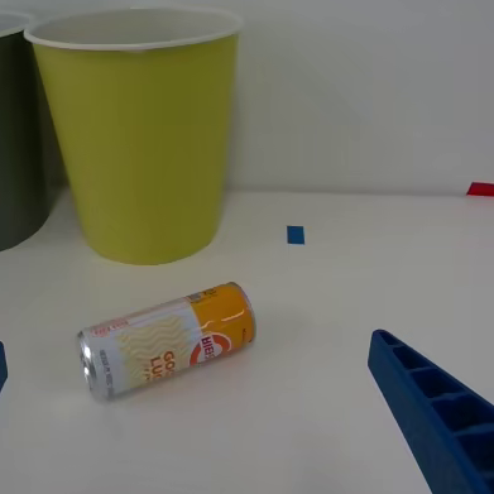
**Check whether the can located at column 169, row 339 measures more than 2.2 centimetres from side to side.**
yes

